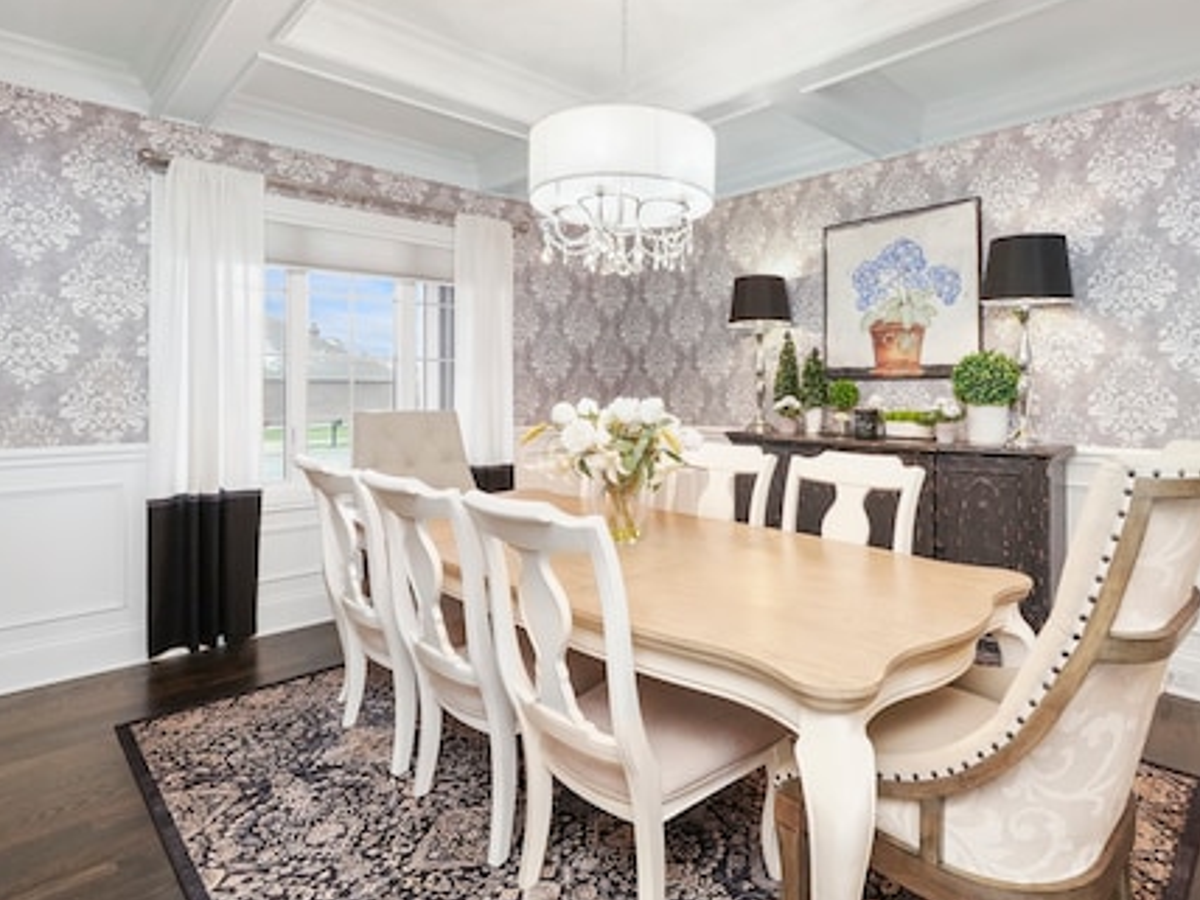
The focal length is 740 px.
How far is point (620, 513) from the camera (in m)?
2.396
